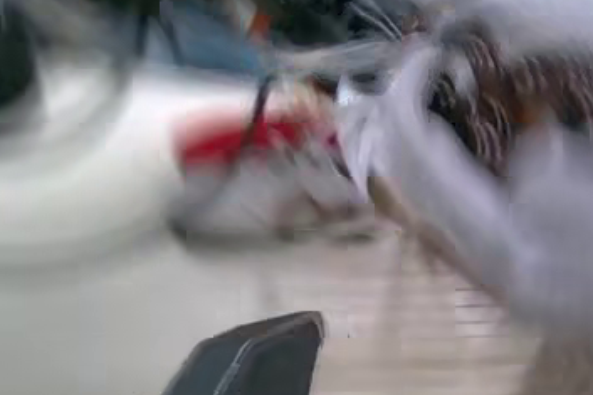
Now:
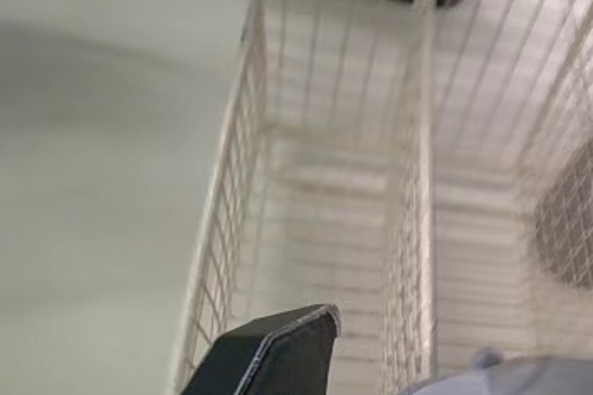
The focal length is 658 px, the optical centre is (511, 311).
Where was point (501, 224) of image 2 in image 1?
out of view
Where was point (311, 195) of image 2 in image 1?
out of view
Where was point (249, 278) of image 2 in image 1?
out of view
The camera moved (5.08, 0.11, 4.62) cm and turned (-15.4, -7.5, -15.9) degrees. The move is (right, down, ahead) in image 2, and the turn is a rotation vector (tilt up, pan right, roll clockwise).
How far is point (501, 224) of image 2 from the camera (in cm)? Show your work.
Match in image 1: out of view, so can't triangulate
Depth by eye ≈ 34.6 cm
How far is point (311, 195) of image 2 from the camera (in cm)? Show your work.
Match in image 1: out of view, so can't triangulate
Depth by eye ≈ 32.5 cm
